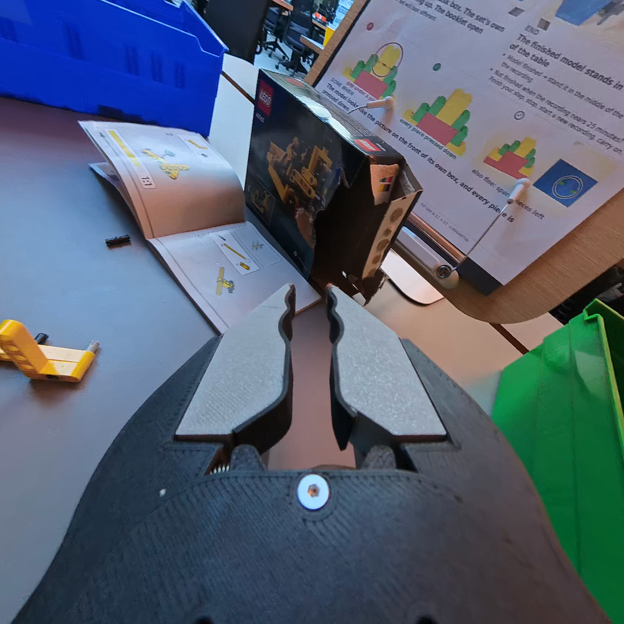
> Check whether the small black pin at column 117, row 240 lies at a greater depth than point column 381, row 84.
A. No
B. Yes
A
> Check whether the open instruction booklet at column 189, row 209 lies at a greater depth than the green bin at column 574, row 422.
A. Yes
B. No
A
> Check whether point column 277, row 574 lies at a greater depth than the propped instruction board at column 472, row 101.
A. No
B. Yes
A
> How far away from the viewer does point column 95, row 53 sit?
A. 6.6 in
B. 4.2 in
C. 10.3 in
C
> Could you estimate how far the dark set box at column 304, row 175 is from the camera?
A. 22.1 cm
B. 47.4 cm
A
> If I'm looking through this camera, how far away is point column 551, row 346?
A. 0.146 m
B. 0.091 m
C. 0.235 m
C
